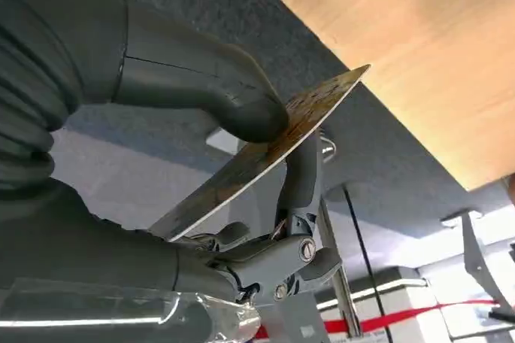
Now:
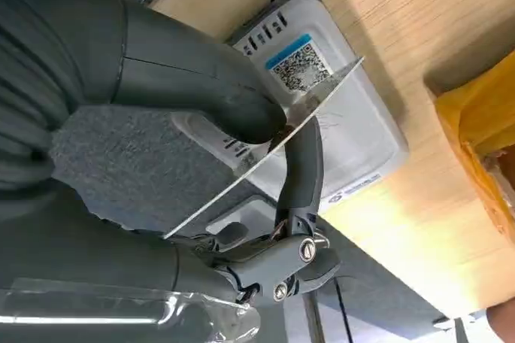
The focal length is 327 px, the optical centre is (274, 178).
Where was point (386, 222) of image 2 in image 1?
[393, 32]
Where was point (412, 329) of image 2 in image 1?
[420, 227]
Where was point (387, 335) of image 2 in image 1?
[396, 236]
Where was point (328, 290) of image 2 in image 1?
[336, 197]
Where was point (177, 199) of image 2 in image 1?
[168, 111]
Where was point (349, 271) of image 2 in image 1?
[357, 176]
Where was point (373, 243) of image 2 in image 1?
[377, 73]
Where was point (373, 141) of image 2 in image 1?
out of view
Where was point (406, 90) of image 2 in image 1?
out of view
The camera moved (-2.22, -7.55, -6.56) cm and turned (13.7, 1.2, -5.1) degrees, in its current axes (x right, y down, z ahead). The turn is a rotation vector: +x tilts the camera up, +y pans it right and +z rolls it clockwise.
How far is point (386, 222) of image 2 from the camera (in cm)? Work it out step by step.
Same point in image 1: (393, 32)
Lens distortion: small
Corrected for the turn = (393, 32) rotated by (-13.7, -1.2, 5.1) degrees = (386, 129)
Disparity in y = 129 - 222 = -93 px
Pixels from centre = 129 - 178 = -49 px
Depth = (focal length * move down - pixels from centre * move ahead) / disparity = (327 * (-7.55) - (-49) * (-6.56)) / (-93) = (-2468.85 - 321.44) / (-93) = -2790.29 / (-93) = 30.0 cm
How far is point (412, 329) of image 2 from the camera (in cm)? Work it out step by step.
Same point in image 1: (420, 227)
Lens distortion: small
Corrected for the turn = (420, 227) rotated by (-13.7, -1.2, 5.1) degrees = (413, 324)
Disparity in y = 324 - 329 = -5 px, too small to triangulate
Estimated depth ~ 329.8 cm
